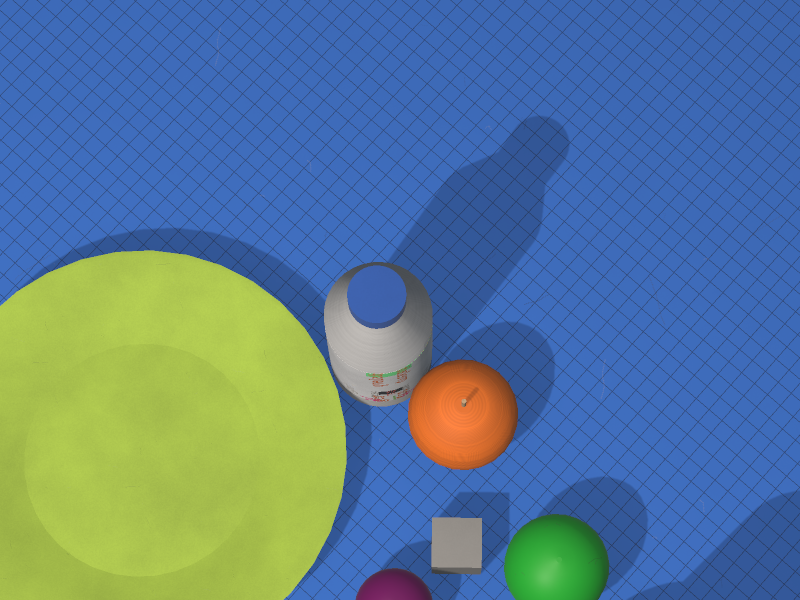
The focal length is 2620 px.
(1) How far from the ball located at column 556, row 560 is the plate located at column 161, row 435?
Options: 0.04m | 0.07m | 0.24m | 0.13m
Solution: 0.24m
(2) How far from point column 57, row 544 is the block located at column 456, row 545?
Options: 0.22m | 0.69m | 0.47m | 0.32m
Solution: 0.22m
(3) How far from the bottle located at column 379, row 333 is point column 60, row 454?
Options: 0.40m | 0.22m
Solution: 0.22m
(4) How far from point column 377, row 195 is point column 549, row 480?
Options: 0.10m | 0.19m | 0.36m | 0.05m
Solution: 0.19m
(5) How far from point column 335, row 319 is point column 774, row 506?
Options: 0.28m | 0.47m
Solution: 0.28m
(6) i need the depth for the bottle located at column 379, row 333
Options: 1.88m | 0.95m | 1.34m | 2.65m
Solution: 1.34m
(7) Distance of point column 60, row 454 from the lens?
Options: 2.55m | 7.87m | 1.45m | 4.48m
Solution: 1.45m
